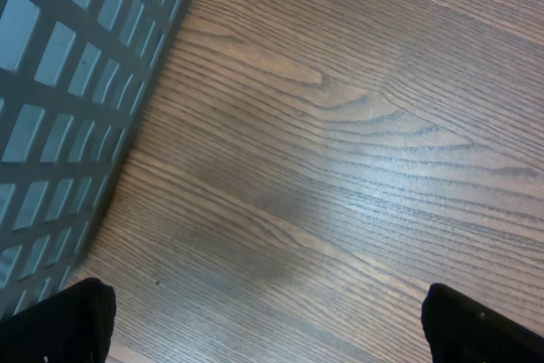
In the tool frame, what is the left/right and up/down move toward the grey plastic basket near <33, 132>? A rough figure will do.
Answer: Shift 10 cm to the left and 3 cm up.
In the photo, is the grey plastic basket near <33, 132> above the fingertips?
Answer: Yes.
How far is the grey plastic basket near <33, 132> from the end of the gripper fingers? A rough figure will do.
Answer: 12 cm in a straight line.
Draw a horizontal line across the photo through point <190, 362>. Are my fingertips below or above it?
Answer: The fingertips appear above point <190, 362> in the photo.
